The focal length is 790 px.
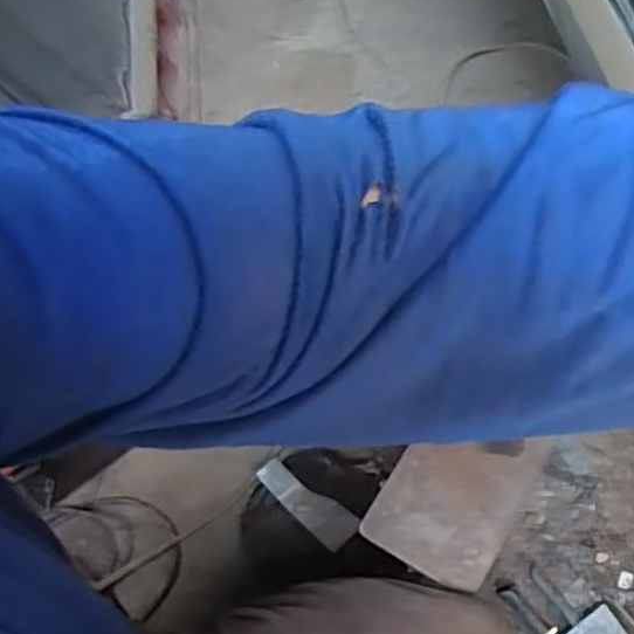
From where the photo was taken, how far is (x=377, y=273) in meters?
0.256

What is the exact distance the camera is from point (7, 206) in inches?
9.43

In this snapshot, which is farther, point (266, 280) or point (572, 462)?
point (572, 462)

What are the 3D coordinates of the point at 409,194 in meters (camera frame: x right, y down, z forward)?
(0.030, -0.039, 0.255)

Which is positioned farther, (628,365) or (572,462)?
(572,462)

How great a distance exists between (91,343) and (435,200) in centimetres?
11.7

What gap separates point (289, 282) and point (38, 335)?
7.8 centimetres

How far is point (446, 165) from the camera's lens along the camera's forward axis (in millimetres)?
253

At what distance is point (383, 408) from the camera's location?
0.295 m

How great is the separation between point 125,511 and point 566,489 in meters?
0.565

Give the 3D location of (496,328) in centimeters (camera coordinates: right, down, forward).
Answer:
(6.0, 0.4, 26.3)

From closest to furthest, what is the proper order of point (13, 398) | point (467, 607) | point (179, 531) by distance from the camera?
point (13, 398)
point (467, 607)
point (179, 531)

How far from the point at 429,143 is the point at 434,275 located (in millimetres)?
44

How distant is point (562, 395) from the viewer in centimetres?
26.7

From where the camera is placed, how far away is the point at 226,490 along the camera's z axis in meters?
1.018

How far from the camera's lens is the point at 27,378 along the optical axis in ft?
0.854

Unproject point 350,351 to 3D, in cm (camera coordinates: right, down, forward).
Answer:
(1.2, 1.2, 27.4)

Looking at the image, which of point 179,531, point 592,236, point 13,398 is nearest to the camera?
point 592,236

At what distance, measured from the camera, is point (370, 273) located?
0.837 ft

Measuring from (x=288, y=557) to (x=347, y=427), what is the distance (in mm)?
710

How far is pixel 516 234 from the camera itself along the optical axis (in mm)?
245

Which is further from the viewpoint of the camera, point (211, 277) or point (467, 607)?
point (467, 607)

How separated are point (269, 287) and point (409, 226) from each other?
0.049m
